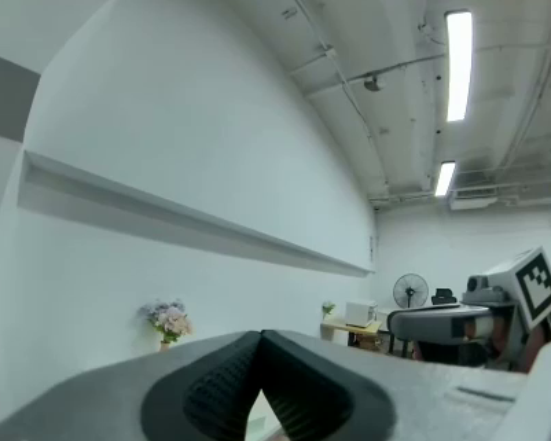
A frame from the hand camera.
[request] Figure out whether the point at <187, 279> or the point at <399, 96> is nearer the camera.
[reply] the point at <187, 279>
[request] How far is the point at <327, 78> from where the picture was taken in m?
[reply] 1.92 m
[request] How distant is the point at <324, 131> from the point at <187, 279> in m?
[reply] 2.39 m
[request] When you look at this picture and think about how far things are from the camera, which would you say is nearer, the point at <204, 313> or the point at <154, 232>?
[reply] the point at <154, 232>
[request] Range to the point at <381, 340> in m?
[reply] 3.37 m
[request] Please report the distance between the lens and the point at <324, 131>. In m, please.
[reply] 2.54 m
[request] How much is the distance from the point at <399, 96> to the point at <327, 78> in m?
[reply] 1.05 m
